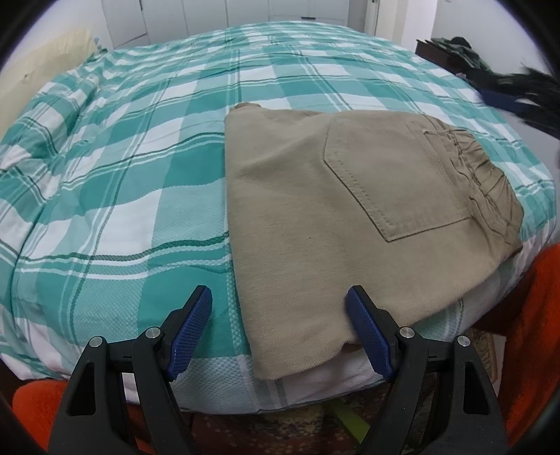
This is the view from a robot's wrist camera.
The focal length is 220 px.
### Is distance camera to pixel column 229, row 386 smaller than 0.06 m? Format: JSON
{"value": false}

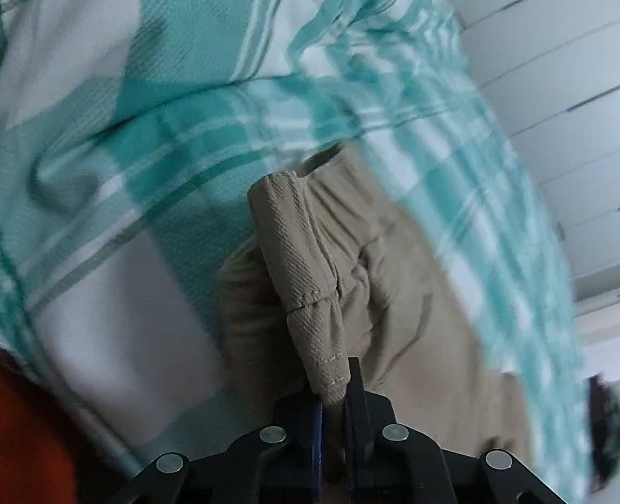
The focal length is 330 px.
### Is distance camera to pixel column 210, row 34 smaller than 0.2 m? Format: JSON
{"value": true}

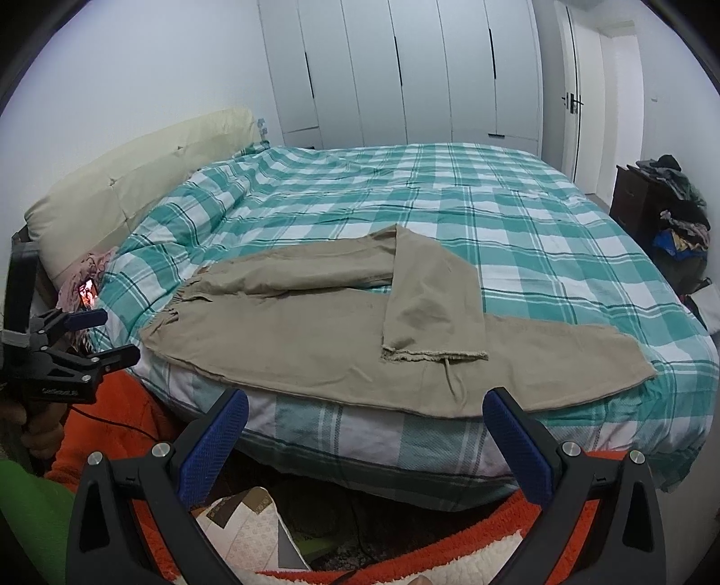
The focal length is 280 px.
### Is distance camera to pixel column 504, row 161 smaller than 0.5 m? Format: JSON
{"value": false}

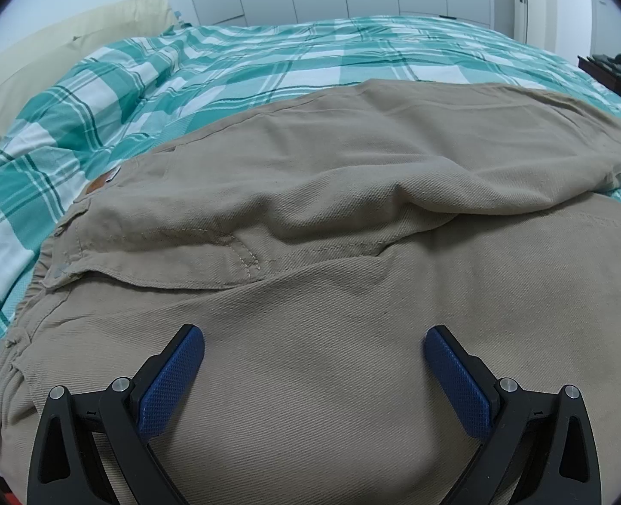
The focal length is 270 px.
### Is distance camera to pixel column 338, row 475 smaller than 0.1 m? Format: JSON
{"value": true}

